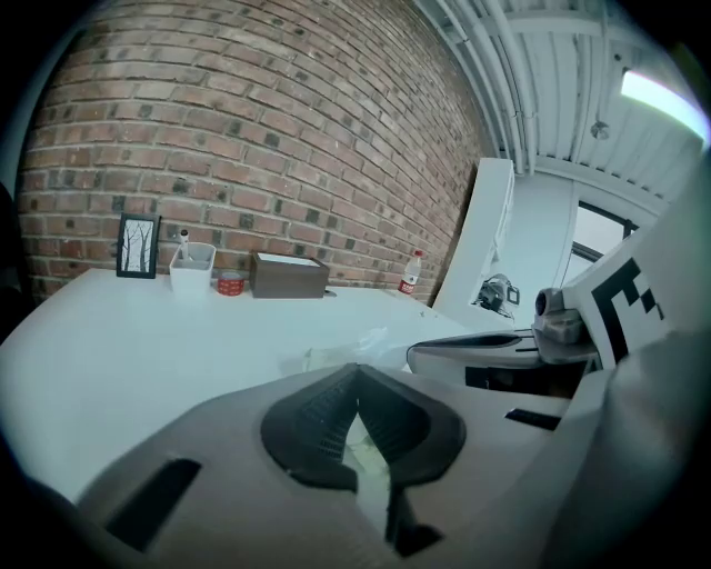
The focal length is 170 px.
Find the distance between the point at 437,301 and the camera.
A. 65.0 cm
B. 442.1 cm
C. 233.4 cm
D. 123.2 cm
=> D
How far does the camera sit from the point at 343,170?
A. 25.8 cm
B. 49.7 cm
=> B
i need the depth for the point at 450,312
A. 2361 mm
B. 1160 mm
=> B
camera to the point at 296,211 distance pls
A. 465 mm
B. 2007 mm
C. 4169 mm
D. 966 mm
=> A
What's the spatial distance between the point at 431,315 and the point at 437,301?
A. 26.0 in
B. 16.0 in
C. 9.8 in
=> A
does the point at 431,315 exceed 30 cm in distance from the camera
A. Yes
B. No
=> A
